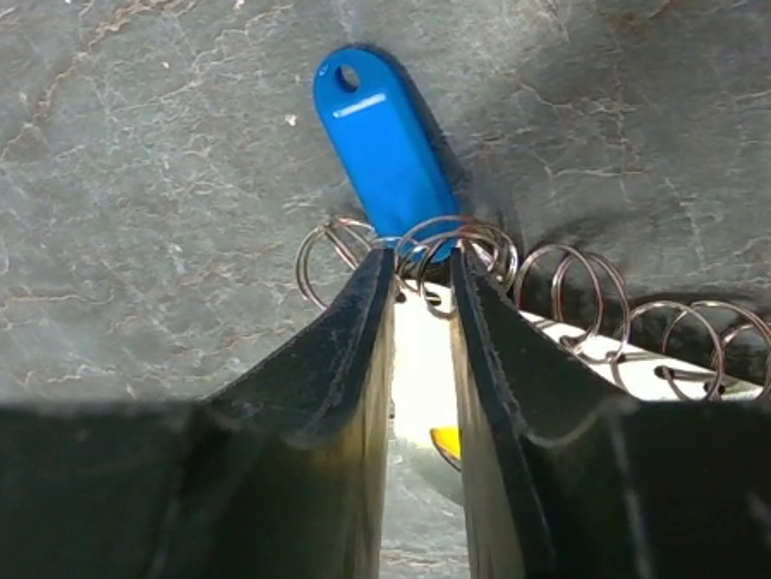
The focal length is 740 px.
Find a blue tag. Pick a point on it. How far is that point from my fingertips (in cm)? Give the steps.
Where the fingertips would meet: pixel (421, 269), depth ≈ 14.9 cm
Blue tag: pixel (361, 93), depth ≈ 14.9 cm
Forward = object depth - fingertip depth = 14.9 - 14.9 = 0.0 cm
Right of the fingertips ≈ -1.2 cm
Down from the fingertips ≈ -3.5 cm
Total distance = sqrt(forward^2 + right^2 + down^2) = sqrt(0.0^2 + (-1.2)^2 + (-3.5)^2) = 3.7 cm
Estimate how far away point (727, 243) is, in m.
0.139
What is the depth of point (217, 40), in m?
0.162
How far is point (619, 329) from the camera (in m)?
0.155
